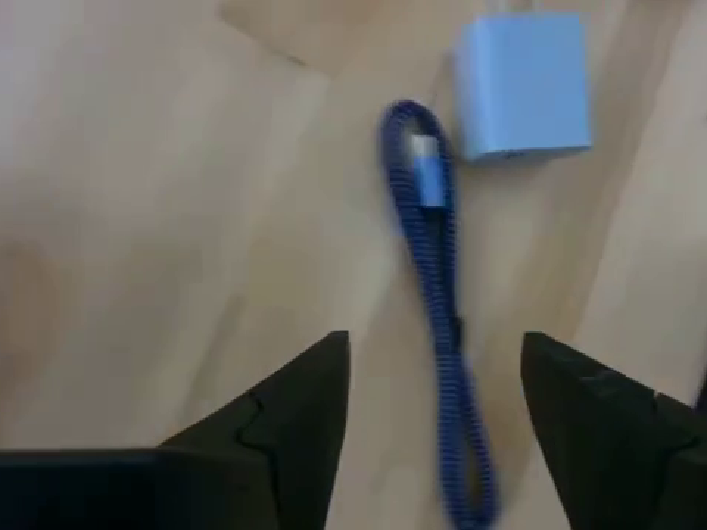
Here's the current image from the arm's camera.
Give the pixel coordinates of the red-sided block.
I can't tell, because I don't see any red-sided block.
Give a pixel on a small lavender-blue charger block, and its distance along the optical axis in cm.
523,86, 15.5 centimetres
